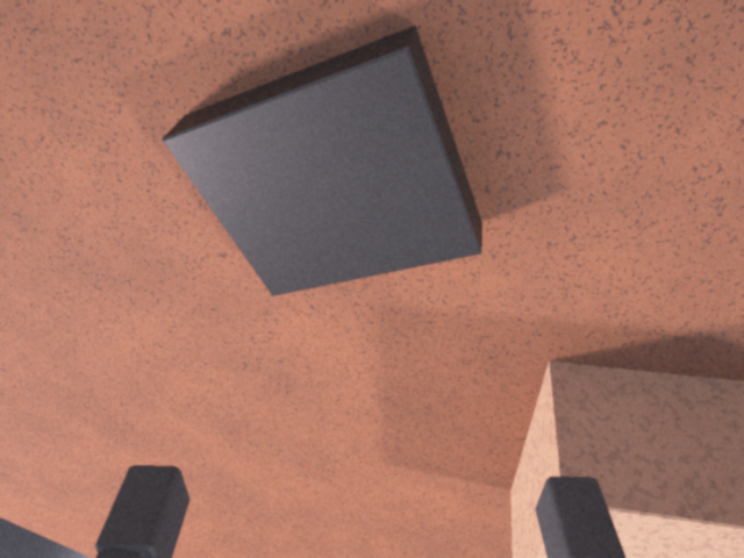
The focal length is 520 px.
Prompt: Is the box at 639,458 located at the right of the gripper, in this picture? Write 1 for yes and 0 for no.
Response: 1

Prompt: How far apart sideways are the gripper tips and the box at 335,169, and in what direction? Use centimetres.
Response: left by 1.2

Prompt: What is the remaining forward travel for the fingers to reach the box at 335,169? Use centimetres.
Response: 10.6

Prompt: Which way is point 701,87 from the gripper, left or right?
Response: right

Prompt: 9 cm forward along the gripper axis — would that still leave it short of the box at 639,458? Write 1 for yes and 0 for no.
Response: 0

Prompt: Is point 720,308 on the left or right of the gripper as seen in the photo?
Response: right

